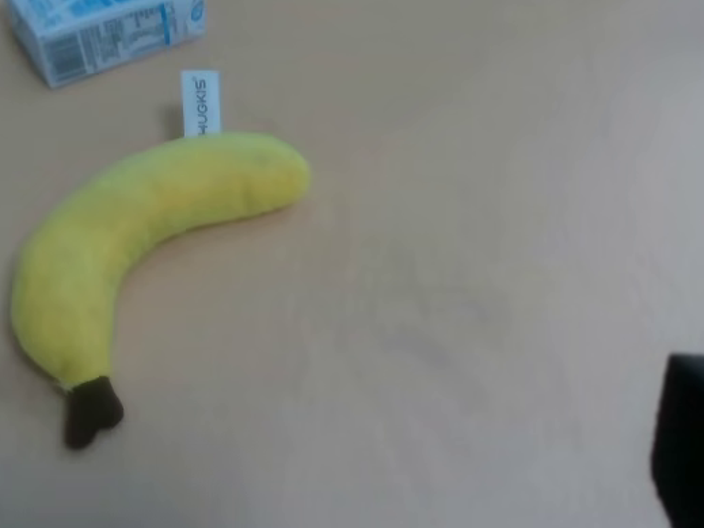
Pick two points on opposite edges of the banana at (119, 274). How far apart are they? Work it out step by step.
Real size: about 15.1 cm
Endpoints: (41, 369), (235, 133)
Size in pixels = sqrt((235 - 41)^2 + (369 - 133)^2) = 306 px
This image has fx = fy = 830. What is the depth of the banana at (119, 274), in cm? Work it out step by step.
Distance = focal length * real size / size in pixels = 830 * 15.1 / 306 = 41.0 cm
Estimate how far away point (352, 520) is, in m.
0.36
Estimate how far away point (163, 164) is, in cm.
41.6
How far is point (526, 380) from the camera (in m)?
0.40
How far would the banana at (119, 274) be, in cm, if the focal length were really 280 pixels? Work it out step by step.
Distance = focal length * real size / size in pixels = 280 * 15.1 / 306 = 13.8 cm
